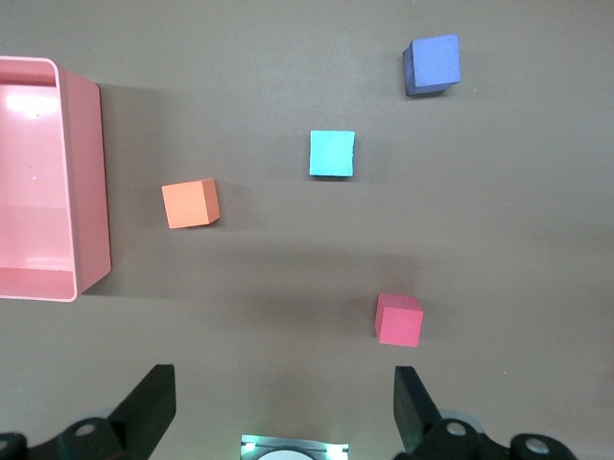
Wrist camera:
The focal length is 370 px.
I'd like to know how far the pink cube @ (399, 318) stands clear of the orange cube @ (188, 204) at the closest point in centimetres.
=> 27 centimetres
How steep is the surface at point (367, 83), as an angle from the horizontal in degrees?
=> 0°
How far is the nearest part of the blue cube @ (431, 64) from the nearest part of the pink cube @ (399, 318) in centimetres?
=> 30 centimetres
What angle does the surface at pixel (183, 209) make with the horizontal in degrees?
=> 4°
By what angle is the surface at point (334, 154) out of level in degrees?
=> 3°
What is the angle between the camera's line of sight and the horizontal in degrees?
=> 79°
